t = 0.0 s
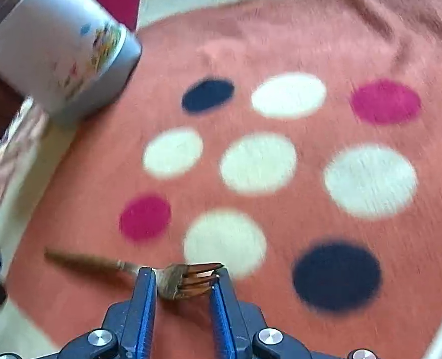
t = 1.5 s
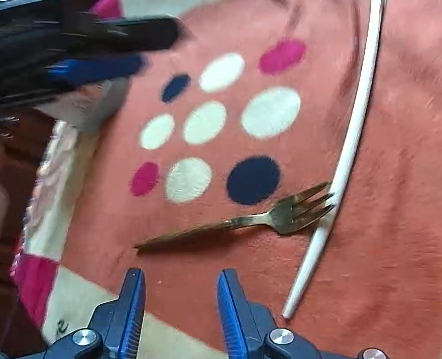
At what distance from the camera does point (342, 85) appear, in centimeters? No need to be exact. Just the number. 15
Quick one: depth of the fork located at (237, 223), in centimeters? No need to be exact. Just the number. 16
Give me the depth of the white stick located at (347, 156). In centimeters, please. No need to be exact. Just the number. 13
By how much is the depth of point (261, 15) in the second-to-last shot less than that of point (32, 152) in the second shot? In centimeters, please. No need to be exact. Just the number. 63
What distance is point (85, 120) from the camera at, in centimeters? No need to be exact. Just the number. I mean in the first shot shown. 24
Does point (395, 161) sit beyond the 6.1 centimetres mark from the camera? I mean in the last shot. yes
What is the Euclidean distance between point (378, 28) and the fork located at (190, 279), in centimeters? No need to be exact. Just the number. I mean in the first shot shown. 16
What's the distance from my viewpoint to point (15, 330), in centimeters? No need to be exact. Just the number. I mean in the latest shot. 78
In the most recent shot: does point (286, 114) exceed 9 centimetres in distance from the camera yes
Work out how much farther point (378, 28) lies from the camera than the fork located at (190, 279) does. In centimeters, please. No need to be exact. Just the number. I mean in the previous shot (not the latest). 2
